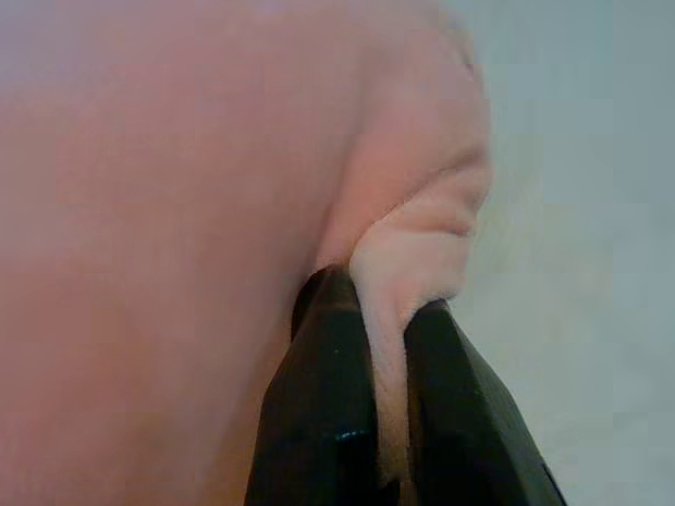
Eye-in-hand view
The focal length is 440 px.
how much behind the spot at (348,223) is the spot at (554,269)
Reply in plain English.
The spot at (554,269) is more remote from the camera than the spot at (348,223) by 19.3 cm.

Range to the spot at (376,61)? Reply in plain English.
Along the camera's viewing axis, the spot at (376,61) is 10.1 cm out.

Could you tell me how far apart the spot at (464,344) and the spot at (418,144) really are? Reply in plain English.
The distance separating the spot at (464,344) and the spot at (418,144) is roughly 5.5 cm.

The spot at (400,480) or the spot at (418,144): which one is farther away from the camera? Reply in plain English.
Seen from the camera, of the spot at (400,480) and the spot at (418,144) the further one is the spot at (418,144).

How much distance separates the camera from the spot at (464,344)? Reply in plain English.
Along the camera's viewing axis, the spot at (464,344) is 6.5 cm out.

